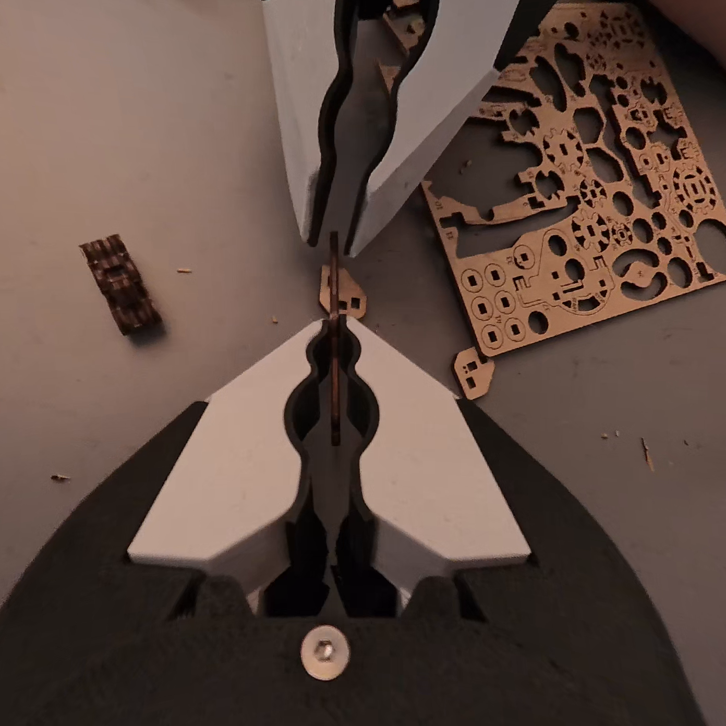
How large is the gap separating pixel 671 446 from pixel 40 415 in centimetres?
24.9

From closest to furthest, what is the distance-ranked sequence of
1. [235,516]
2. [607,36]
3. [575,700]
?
[575,700], [235,516], [607,36]

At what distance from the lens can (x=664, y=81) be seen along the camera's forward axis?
0.24 meters

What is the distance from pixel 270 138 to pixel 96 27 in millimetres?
72

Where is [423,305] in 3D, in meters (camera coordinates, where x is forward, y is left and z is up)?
(0.171, -0.024, 0.023)

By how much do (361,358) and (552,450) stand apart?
10.9cm

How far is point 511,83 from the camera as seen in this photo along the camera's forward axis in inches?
8.02

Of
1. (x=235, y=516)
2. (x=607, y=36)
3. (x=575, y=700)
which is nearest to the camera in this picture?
(x=575, y=700)

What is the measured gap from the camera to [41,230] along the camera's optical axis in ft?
0.42

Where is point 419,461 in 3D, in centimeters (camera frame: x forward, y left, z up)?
(8.1, -1.0, -1.9)

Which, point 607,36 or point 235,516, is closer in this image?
point 235,516

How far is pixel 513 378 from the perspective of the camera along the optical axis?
179 mm

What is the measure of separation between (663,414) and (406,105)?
17.9 cm

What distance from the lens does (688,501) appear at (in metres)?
0.20

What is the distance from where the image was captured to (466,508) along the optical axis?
7.3 centimetres

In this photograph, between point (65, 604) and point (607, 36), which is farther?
point (607, 36)

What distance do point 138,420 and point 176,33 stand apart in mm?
149

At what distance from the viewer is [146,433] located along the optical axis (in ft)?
0.42

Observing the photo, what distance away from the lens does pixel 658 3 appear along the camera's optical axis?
0.25 m

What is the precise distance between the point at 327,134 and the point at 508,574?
4.68 inches

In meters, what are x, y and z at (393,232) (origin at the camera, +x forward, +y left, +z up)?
(0.173, -0.012, 0.053)

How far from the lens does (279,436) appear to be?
3.35 inches
